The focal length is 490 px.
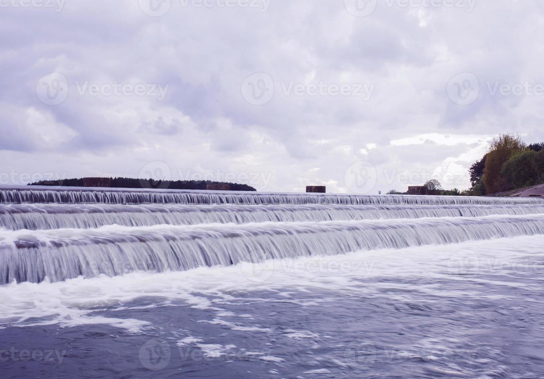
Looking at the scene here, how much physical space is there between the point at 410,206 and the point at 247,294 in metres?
14.3

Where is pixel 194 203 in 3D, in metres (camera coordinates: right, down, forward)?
(-2.70, 0.49, 17.25)

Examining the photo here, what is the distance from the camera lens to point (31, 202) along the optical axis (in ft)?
46.4

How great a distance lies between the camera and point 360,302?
22.7 ft

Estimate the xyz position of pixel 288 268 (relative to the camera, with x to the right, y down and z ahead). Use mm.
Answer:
(330, 1568, 9805)

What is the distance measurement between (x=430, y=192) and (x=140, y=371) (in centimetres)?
5858

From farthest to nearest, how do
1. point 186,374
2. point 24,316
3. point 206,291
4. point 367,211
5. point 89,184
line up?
point 89,184, point 367,211, point 206,291, point 24,316, point 186,374

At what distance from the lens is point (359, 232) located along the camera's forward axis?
43.6 feet

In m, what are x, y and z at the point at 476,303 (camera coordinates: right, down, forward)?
(2.86, 1.60, 6.90)

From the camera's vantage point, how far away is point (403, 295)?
7402 mm

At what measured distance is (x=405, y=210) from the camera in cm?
1919

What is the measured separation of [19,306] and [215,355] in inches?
127

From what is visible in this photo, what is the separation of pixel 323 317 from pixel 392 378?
1991mm

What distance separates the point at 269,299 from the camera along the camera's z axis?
7020mm

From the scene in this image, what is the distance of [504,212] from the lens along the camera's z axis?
950 inches

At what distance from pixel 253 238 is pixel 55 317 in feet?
18.1

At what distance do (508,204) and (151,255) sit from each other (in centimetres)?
2347

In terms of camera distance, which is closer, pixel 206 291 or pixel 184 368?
pixel 184 368

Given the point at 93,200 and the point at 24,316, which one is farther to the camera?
the point at 93,200

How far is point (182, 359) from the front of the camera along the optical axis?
448cm

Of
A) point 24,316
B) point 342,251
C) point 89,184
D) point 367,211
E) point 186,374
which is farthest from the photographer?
point 89,184

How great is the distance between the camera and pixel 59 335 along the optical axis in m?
5.13

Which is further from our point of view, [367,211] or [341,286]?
[367,211]
